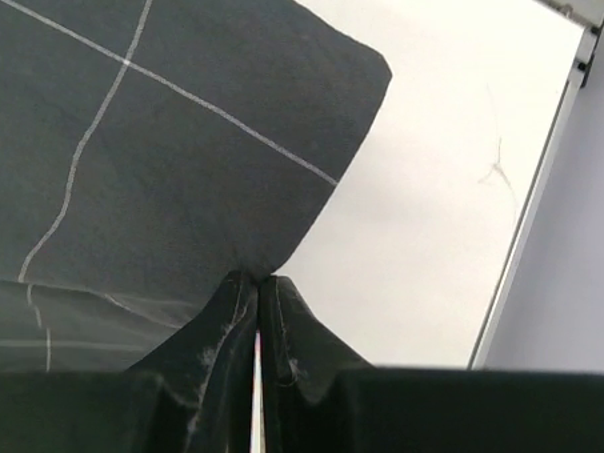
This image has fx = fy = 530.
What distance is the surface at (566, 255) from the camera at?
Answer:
40.7 centimeters
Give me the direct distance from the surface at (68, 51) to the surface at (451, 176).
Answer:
28.1 centimeters
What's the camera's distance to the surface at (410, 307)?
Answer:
37.4 centimeters
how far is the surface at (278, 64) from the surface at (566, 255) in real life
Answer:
33.7 centimeters
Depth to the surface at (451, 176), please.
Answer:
37.0 centimeters
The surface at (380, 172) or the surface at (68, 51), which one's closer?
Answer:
The surface at (68, 51)
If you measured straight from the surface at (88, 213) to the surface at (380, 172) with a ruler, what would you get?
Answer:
22.8 centimeters
